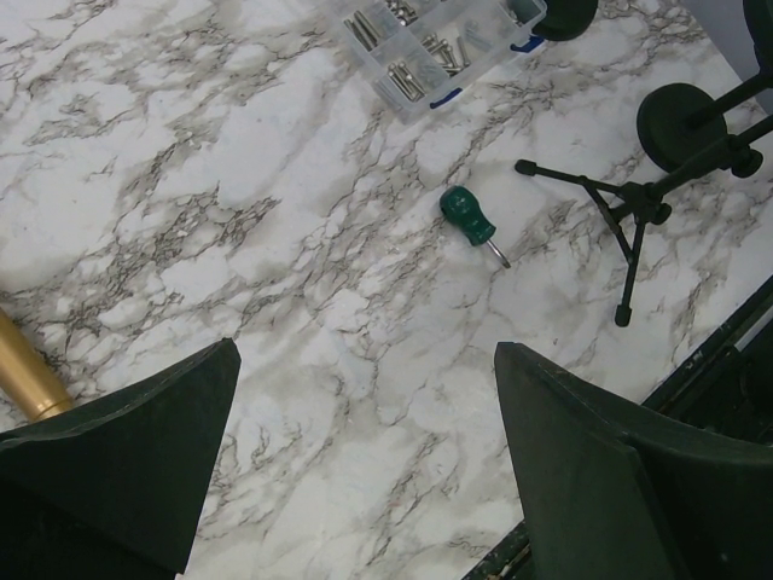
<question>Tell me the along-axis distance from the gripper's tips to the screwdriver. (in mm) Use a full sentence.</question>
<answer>The along-axis distance from the fingertips to the screwdriver works out to 268 mm.</answer>
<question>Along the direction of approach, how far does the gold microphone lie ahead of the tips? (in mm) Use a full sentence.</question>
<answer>Moving straight along its axis, the tool tip reaches the level of the gold microphone after 97 mm.</answer>
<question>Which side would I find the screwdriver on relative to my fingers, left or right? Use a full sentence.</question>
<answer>The side of the gripper that the screwdriver is on is the right.</answer>
